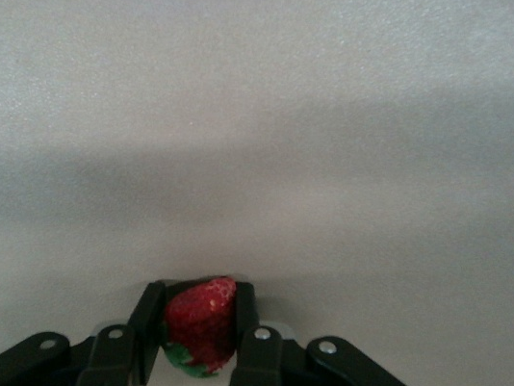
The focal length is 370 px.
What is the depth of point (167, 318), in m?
0.140
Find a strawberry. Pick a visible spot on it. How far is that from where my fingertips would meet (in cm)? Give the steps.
Where the fingertips would meet: at (199, 319), depth ≈ 16.4 cm
Strawberry: at (198, 316), depth ≈ 13.6 cm
Ahead = object depth − fingertip depth = 13.6 − 16.4 = -2.8 cm
Right of the fingertips ≈ 0.2 cm
Down from the fingertips ≈ -1.2 cm
Distance = √(ahead² + right² + down²) = √((-2.8)² + 0.2² + (-1.2)²) = 3.1 cm
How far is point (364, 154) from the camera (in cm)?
13.8
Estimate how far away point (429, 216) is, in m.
0.141
